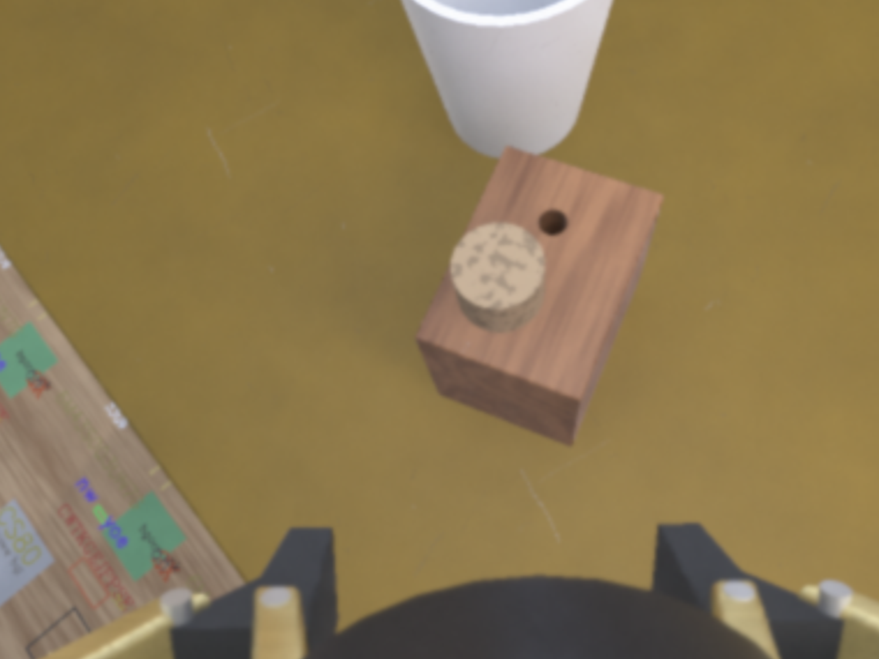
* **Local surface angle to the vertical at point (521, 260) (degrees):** 90°
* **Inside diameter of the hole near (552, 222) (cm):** 1.0 centimeters
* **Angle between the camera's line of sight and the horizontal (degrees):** 68°
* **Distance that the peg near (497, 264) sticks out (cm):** 1.9 centimeters
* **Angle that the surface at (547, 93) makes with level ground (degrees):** 82°
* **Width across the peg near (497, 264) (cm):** 2.7 centimeters
